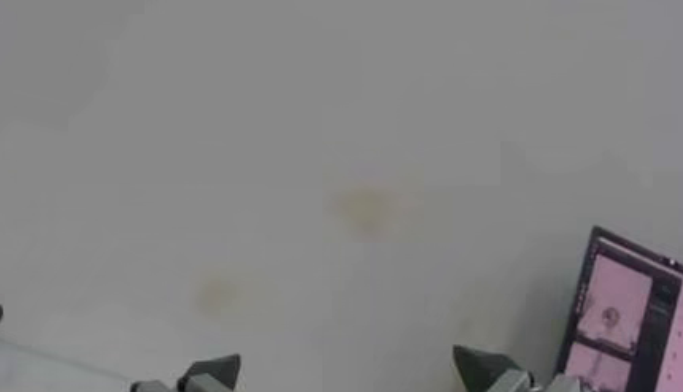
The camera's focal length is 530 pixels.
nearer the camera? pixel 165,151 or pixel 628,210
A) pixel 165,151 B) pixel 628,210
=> A) pixel 165,151
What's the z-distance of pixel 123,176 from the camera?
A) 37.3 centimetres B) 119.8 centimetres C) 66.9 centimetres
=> C) 66.9 centimetres
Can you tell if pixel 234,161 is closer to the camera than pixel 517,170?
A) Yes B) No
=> A) Yes
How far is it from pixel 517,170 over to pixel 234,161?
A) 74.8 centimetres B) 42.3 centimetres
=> B) 42.3 centimetres
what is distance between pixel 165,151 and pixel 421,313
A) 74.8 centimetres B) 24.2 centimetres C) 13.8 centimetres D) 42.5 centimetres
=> D) 42.5 centimetres
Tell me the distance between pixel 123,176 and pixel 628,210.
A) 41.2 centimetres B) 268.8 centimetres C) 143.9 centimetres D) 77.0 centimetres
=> D) 77.0 centimetres
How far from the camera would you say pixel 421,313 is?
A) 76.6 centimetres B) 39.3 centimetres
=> A) 76.6 centimetres
